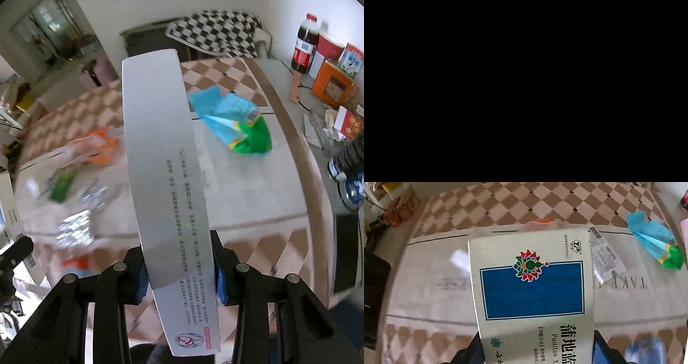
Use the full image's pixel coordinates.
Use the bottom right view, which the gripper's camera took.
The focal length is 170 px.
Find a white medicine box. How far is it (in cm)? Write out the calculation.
Pixel: (534, 304)
Edges: (477, 329), (594, 317)
Span in pixels = √((594 − 477)² + (329 − 317)²) = 118 px
Physical span ≈ 6.7 cm
Distance from the camera = focal length × physical span / span in pixels = 170 × 6.7 / 118 = 9.7 cm
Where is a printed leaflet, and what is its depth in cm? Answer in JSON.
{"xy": [606, 257], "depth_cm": 36.5}
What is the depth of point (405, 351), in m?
0.293
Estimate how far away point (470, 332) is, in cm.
31.2
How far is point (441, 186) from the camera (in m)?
1.722
